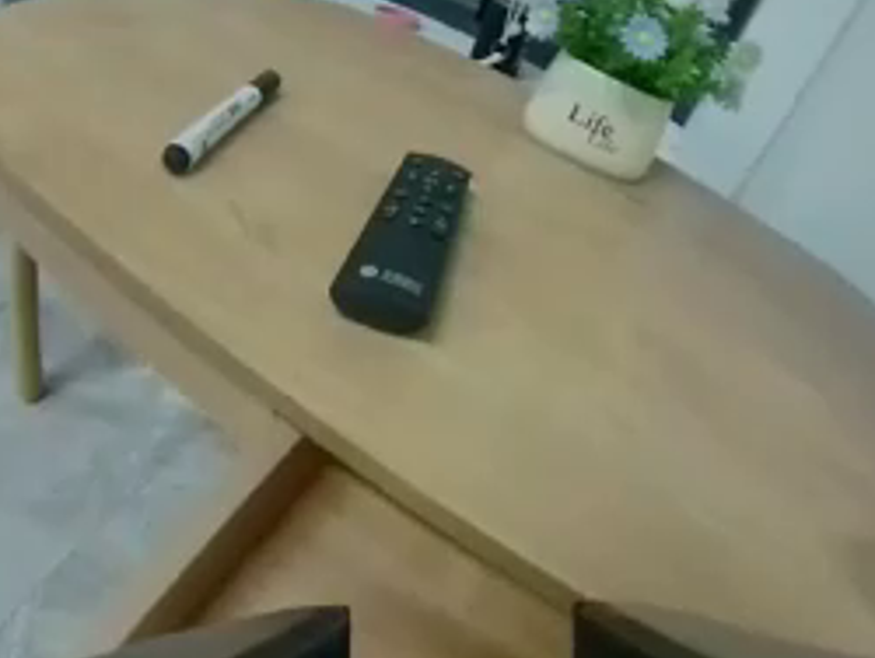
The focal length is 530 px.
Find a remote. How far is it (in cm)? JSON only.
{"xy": [393, 274], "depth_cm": 21.9}
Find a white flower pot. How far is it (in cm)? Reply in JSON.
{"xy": [579, 113], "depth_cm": 41.6}
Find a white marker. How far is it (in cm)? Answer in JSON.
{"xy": [197, 138], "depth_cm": 25.4}
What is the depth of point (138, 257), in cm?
20.4
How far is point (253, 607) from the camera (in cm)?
22.9
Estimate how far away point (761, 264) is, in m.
0.435
